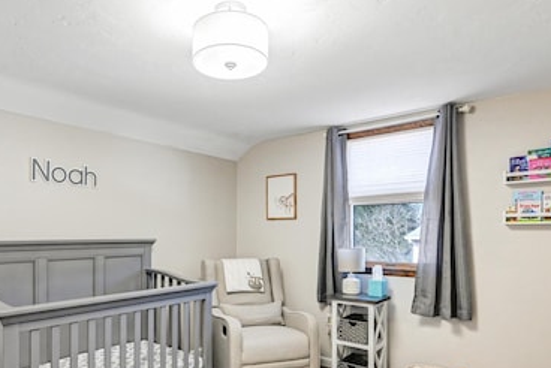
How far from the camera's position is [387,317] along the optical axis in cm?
325

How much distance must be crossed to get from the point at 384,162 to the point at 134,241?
7.25 ft

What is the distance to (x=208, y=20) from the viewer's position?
1609 millimetres

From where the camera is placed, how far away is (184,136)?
3.59 meters

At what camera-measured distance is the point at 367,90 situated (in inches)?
110

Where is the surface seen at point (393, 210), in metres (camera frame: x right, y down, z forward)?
(0.98, 0.25, 3.45)

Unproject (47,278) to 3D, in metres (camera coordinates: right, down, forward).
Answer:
(-1.56, 0.65, 2.42)

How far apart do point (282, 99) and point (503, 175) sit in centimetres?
163

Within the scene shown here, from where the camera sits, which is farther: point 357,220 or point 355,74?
point 357,220

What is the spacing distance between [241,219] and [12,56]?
263 centimetres

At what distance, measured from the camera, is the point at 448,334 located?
3013 mm

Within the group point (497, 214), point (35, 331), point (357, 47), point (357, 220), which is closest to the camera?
point (35, 331)

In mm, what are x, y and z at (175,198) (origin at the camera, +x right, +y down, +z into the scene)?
(-953, 151, 3583)

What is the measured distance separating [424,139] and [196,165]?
2.02 m

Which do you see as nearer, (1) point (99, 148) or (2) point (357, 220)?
(1) point (99, 148)

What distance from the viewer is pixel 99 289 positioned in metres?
2.71

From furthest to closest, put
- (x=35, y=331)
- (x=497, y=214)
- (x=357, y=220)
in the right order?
(x=357, y=220), (x=497, y=214), (x=35, y=331)

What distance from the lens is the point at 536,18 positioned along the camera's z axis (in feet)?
6.40

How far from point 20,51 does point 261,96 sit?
1492 mm

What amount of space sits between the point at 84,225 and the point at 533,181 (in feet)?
10.3

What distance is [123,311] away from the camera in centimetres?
210

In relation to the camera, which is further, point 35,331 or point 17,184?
point 17,184

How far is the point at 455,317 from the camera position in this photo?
9.65ft
